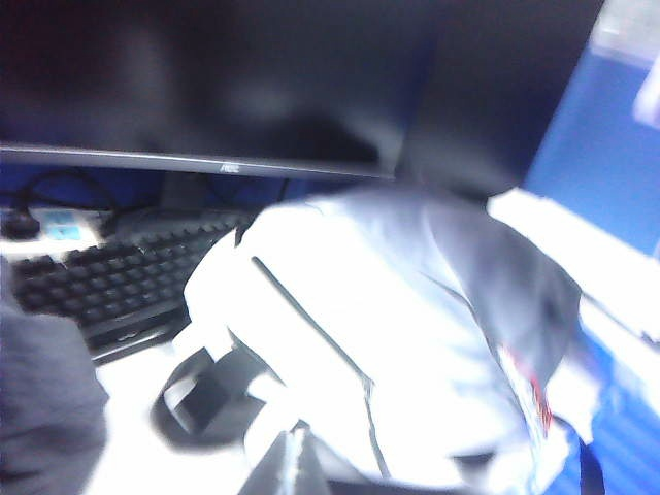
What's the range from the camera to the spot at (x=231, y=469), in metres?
Around 0.379 m.
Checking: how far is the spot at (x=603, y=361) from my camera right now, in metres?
Around 0.713 m.
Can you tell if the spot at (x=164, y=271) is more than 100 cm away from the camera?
No.
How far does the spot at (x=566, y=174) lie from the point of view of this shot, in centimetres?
Around 94.5 cm.
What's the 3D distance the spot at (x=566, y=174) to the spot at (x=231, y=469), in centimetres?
Around 85.0 cm.
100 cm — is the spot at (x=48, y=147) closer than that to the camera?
Yes.
